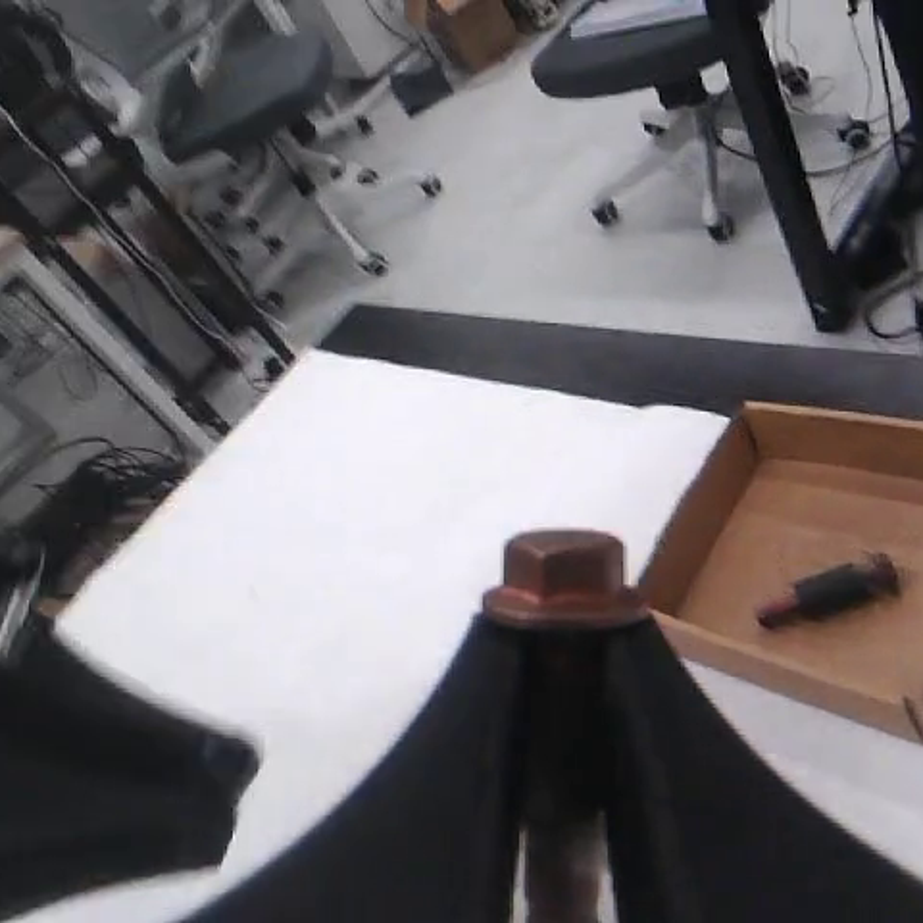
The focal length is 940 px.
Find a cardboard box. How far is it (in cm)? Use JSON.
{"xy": [798, 491], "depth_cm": 55.6}
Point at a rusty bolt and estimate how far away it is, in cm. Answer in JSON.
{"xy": [564, 575], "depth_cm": 10.9}
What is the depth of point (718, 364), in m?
0.669
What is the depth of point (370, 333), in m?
0.909
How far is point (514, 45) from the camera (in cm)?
324.3
